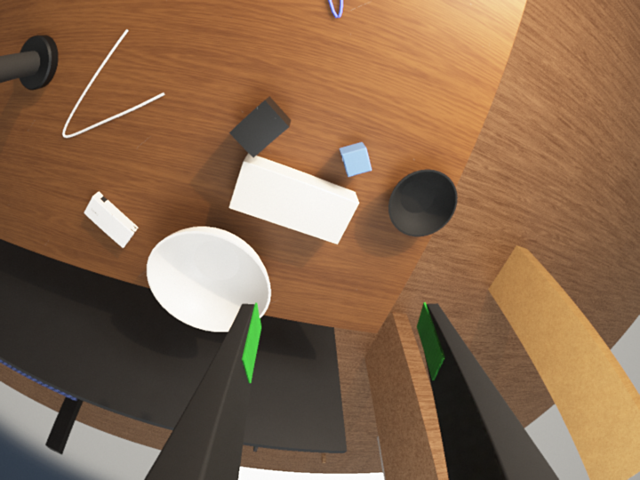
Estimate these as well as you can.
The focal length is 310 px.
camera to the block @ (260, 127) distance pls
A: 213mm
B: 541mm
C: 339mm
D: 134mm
C
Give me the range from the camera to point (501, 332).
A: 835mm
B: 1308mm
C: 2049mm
C
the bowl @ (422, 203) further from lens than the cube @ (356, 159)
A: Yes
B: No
A
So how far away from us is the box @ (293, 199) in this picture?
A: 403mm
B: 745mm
A
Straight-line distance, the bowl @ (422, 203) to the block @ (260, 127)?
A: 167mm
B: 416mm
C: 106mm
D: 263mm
D
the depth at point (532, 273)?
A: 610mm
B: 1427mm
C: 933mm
B
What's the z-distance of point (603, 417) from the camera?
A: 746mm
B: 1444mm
A
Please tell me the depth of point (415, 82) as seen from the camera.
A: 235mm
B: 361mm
B
